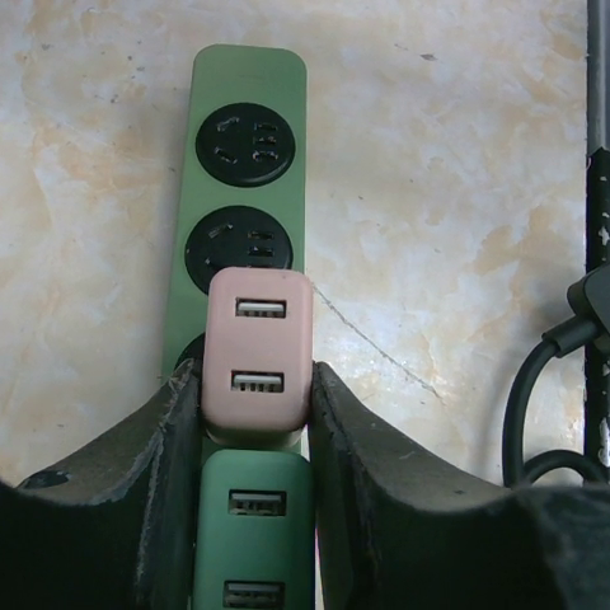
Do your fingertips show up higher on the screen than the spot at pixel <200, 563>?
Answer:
Yes.
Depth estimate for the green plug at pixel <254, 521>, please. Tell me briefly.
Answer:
Estimated at 0.116 meters.
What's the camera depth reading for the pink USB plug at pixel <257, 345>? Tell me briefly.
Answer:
0.130 meters, roughly.
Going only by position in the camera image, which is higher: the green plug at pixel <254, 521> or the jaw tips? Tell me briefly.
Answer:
In the camera image, the jaw tips appear higher than the green plug at pixel <254, 521>.
